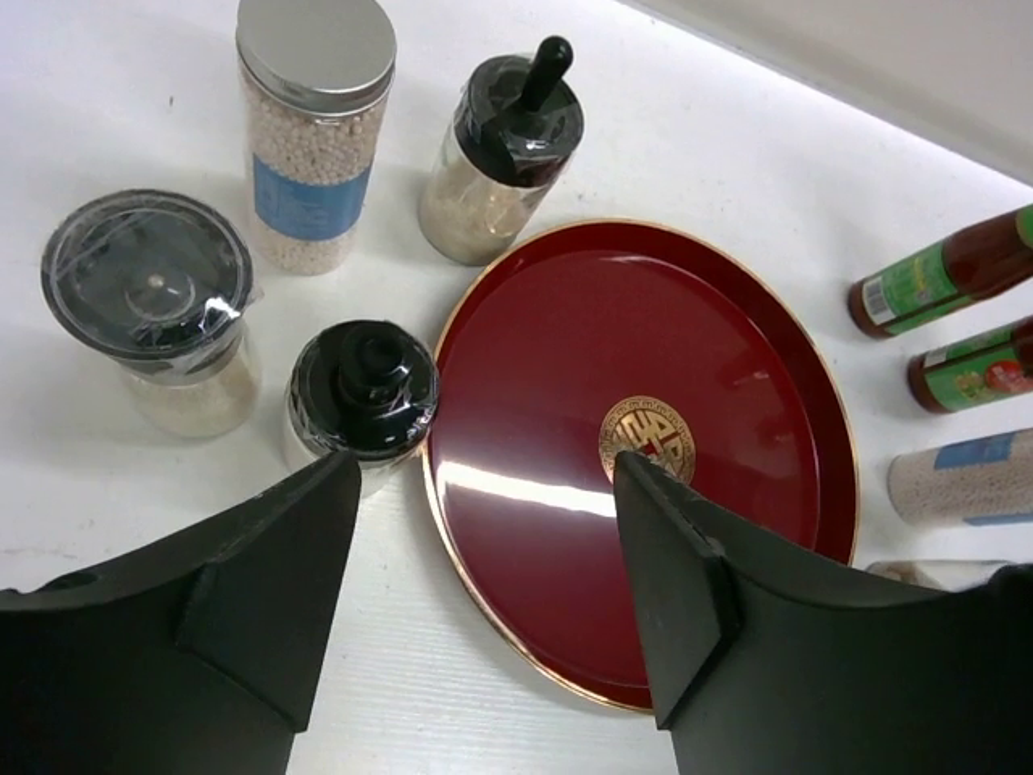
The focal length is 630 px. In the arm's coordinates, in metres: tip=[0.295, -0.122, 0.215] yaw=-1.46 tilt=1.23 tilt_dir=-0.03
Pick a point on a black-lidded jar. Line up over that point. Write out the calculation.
Black-lidded jar: at (363, 378)
Going straight down, the gripper lands at: (358, 545)
Error right in the picture: about -0.022 m
Error up in the picture: about 0.041 m
Picture right, in the arm's axes = (cos(yaw), sin(yaw)) = (cos(-1.46), sin(-1.46)) = (0.111, -0.994)
Picture up, in the arm's axes = (-sin(yaw), cos(yaw)) = (0.994, 0.111)
Move = error right * picture right + error up * picture up = -0.022 * (0.111, -0.994) + 0.041 * (0.994, 0.111) = (0.038, 0.026) m
Target = tip + move = (0.295, -0.122) + (0.038, 0.026) = (0.333, -0.096) m
Length of the move = sqrt(0.038^2 + 0.026^2) = 0.046 m
Lined up before the move (within 0.02 m)? 0.046 >= 0.02, so no
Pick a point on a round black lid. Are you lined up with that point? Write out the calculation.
Round black lid: at (149, 278)
Going straight down, the gripper lands at: (358, 545)
Error right in the picture: about -0.092 m
Error up in the picture: about 0.071 m
Picture right, in the arm's axes = (cos(yaw), sin(yaw)) = (cos(-1.46), sin(-1.46)) = (0.111, -0.994)
Picture up, in the arm's axes = (-sin(yaw), cos(yaw)) = (0.994, 0.111)
Move = error right * picture right + error up * picture up = -0.092 * (0.111, -0.994) + 0.071 * (0.994, 0.111) = (0.060, 0.099) m
Target = tip + move = (0.295, -0.122) + (0.060, 0.099) = (0.355, -0.023) m
Length of the move = sqrt(0.060^2 + 0.099^2) = 0.116 m
Lined up (within 0.02 m)? 0.116 >= 0.02, so no
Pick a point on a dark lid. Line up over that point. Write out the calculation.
Dark lid: at (518, 117)
Going straight down, the gripper lands at: (358, 545)
Error right in the picture: about 0.046 m
Error up in the picture: about 0.192 m
Picture right, in the arm's axes = (cos(yaw), sin(yaw)) = (cos(-1.46), sin(-1.46)) = (0.111, -0.994)
Picture up, in the arm's axes = (-sin(yaw), cos(yaw)) = (0.994, 0.111)
Move = error right * picture right + error up * picture up = 0.046 * (0.111, -0.994) + 0.192 * (0.994, 0.111) = (0.196, -0.024) m
Target = tip + move = (0.295, -0.122) + (0.196, -0.024) = (0.491, -0.146) m
Length of the move = sqrt(0.196^2 + (-0.024)^2) = 0.197 m
Lined up before the move (within 0.02 m)? 0.197 >= 0.02, so no
